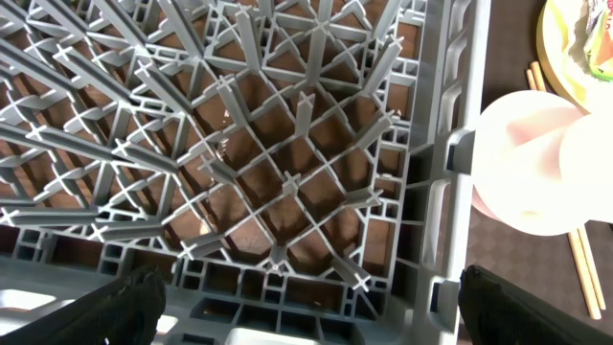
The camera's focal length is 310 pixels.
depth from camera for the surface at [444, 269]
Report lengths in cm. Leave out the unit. 19.0
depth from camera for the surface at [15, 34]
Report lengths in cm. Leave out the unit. 28.1
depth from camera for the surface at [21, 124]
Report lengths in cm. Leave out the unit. 26.8
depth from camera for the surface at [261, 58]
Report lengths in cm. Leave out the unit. 27.5
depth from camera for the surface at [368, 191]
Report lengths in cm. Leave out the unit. 21.0
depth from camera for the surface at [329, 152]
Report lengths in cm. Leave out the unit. 28.7
